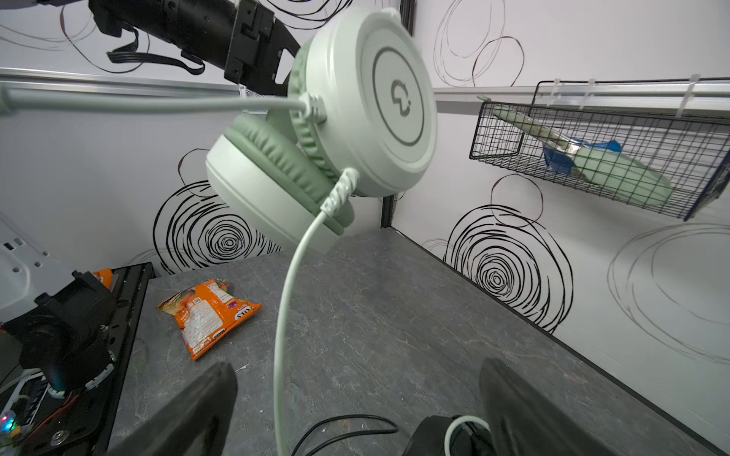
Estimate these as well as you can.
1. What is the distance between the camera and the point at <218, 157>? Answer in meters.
0.141
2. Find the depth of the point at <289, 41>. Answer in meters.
0.261
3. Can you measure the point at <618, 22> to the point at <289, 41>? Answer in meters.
0.510
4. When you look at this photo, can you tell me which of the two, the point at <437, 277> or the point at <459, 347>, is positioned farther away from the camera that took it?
point at <437, 277>
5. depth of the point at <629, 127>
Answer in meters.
0.387
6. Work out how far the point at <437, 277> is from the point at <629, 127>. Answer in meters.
0.437
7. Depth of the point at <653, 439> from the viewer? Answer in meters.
0.359
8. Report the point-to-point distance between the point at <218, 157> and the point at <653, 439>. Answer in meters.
0.625
